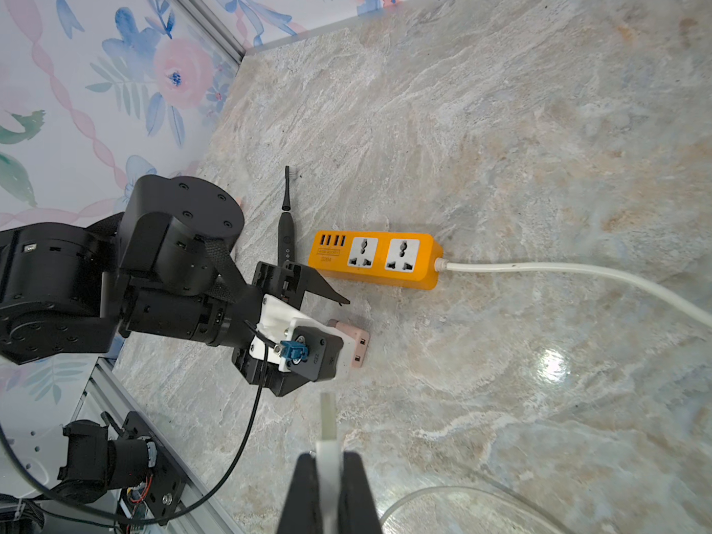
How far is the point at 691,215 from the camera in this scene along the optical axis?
11.24 inches

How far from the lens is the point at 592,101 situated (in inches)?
13.83

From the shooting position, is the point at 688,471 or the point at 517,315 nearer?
the point at 688,471

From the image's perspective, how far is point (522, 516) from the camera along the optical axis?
0.275m

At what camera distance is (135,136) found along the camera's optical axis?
0.692 m

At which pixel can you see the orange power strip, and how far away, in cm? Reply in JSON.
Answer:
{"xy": [373, 259], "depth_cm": 38.6}

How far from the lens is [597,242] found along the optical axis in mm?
311

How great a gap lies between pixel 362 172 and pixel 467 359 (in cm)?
26.8

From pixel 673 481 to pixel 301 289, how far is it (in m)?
0.297

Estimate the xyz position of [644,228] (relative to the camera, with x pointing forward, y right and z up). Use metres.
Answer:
(0.297, 0.234, 0.028)

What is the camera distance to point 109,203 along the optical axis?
2.203 ft

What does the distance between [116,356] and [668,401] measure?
882mm

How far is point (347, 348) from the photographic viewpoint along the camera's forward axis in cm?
38.0

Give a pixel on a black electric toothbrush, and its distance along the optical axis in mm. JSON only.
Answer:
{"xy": [286, 223], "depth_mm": 498}

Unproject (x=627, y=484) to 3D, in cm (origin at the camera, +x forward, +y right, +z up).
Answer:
(25.3, 19.1, -14.4)

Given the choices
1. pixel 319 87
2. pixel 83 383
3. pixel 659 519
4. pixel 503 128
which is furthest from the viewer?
pixel 83 383

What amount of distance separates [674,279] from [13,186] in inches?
34.80

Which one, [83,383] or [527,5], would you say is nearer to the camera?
[527,5]

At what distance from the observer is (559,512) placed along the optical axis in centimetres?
26.5

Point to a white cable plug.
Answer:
(327, 415)
